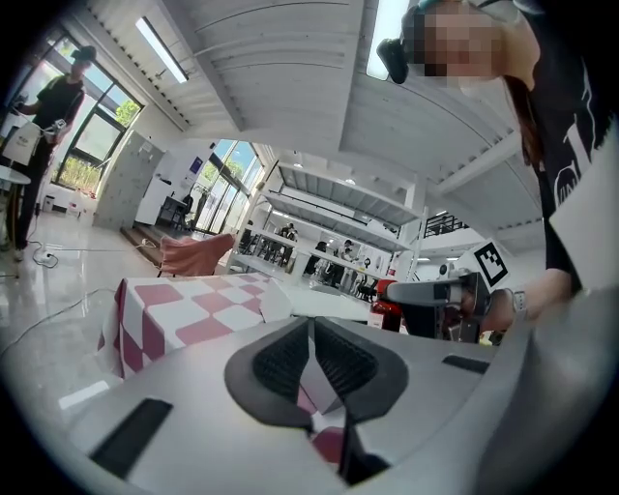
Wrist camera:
Find the distance between the point @ [386, 310] and the camera.
roughly 0.5 ft

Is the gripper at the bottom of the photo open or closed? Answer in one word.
Closed

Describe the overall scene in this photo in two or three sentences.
A wide-angle camera looks out over a bright, white-walled indoor space with large windows and a shiny floor. A table with a red-and-white checkered cloth stands near a pinkish armchair, and black gripper fingers fill the foreground. One person in dark clothes is close by on the right, another stands on the left, and more people are in the background.

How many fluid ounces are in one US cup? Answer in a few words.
8 fluid ounces

